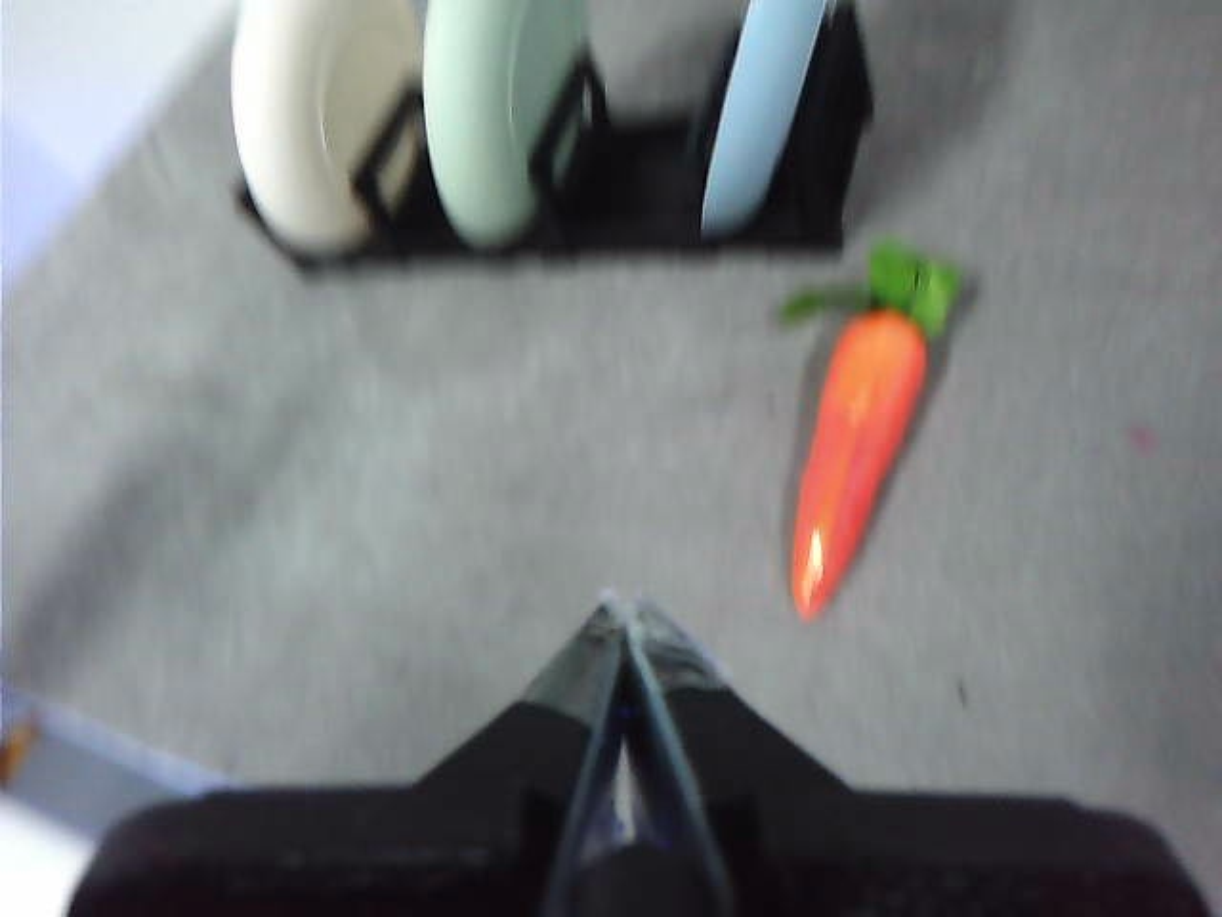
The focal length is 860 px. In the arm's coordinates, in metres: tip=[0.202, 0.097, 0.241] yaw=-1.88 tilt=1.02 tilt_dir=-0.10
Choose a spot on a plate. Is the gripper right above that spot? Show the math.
Plate: pixel (778, 37)
Where the gripper would land: (827, 881)
Gap right in the picture ≈ 0.038 m, ignoring height (the point only appears left of the landing spot because of the viewpoint)
Gap up in the picture ≈ 0.284 m
Picture right, in the arm's axes = (cos(yaw), sin(yaw)) = (cos(-1.88), sin(-1.88)) = (-0.304, -0.953)
Picture up, in the arm's axes = (-sin(yaw), cos(yaw)) = (0.953, -0.304)
Move = gap right × picture right + gap up × picture up = 0.038 × (-0.304, -0.953) + 0.284 × (0.953, -0.304) = (0.259, -0.123) m
New position = tip + move = (0.202, 0.097) + (0.259, -0.123) = (0.461, -0.026) m
Length of the move = √(0.259² + (-0.123)²) = 0.287 m
Lined up (within 0.02 m)? 0.287 ≥ 0.02, so no
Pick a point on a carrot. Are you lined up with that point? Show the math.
Carrot: pixel (875, 371)
Where the gripper would land: (827, 881)
Gap right in the picture ≈ 0.052 m
Gap up in the picture ≈ 0.191 m
Picture right, in the arm's axes = (cos(yaw), sin(yaw)) = (cos(-1.88), sin(-1.88)) = (-0.304, -0.953)
Picture up, in the arm's axes = (-sin(yaw), cos(yaw)) = (0.953, -0.304)
Move = gap right × picture right + gap up × picture up = 0.052 × (-0.304, -0.953) + 0.191 × (0.953, -0.304) = (0.166, -0.108) m
New position = tip + move = (0.202, 0.097) + (0.166, -0.108) = (0.368, -0.011) m
Length of the move = √(0.166² + (-0.108)²) = 0.198 m
Lined up (within 0.02 m)? 0.198 ≥ 0.02, so no
